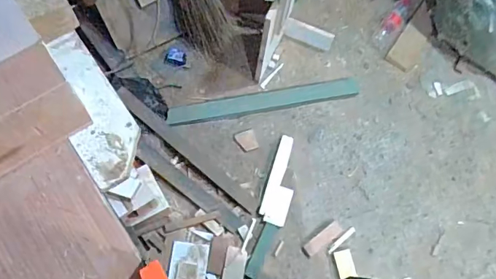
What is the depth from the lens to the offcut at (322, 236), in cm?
131.3
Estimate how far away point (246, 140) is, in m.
1.401
